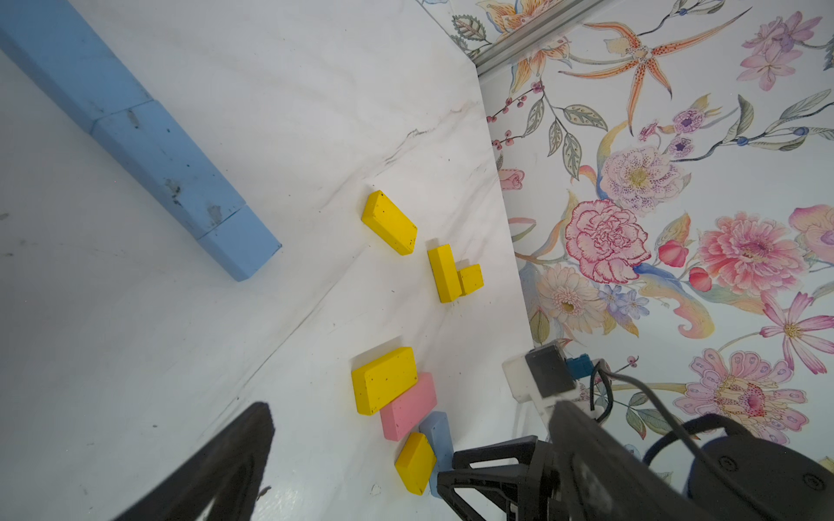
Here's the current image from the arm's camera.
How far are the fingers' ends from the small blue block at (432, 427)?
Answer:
roughly 19.3 centimetres
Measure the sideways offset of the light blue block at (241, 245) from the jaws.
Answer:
left: 9.6 centimetres
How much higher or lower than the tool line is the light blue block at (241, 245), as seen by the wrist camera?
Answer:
up: 1.8 centimetres
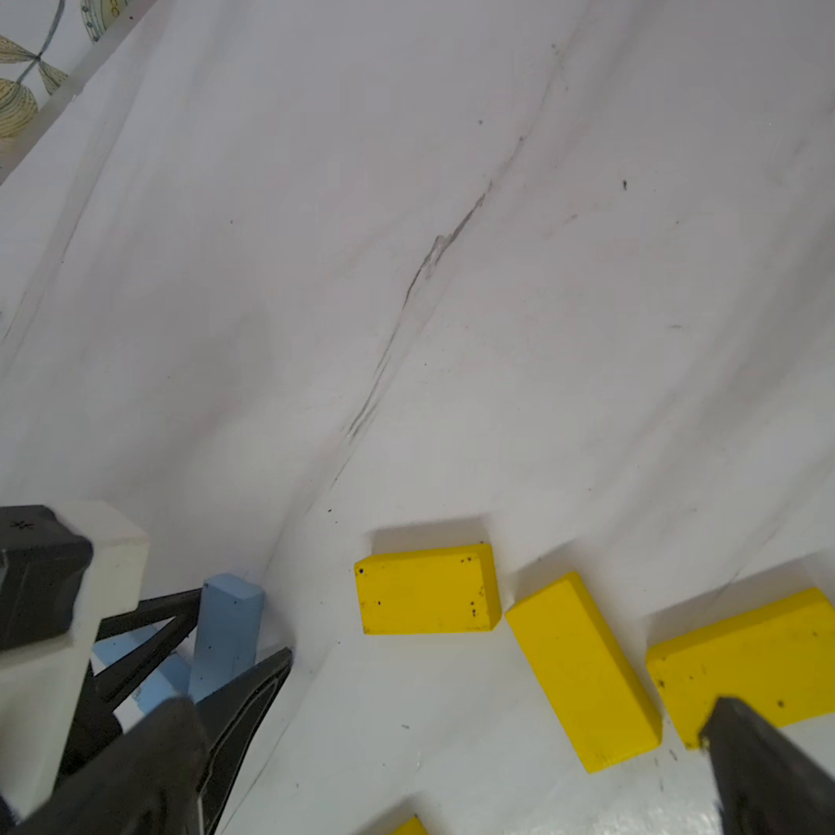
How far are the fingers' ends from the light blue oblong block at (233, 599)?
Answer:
roughly 19.6 centimetres
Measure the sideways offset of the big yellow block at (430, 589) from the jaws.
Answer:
left: 0.8 centimetres
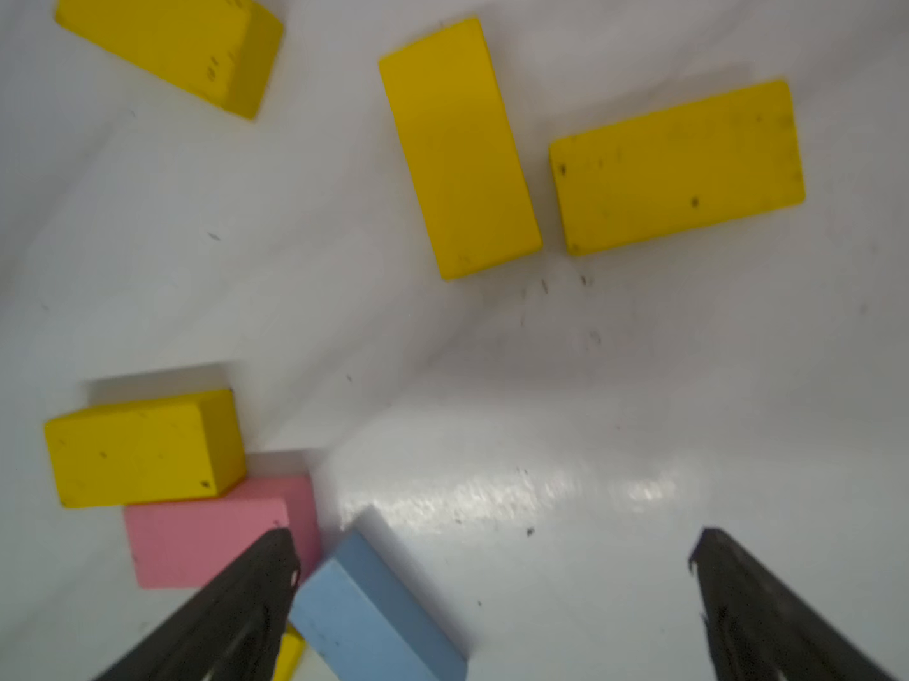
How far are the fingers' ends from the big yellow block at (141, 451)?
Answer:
roughly 12.6 centimetres
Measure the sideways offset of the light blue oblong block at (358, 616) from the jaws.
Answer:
left: 4.4 centimetres
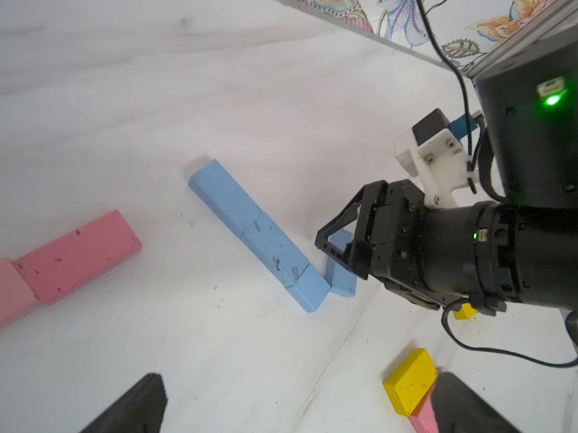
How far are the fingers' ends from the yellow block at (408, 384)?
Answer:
roughly 22.5 centimetres
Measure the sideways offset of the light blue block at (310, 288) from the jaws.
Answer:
right: 0.9 centimetres
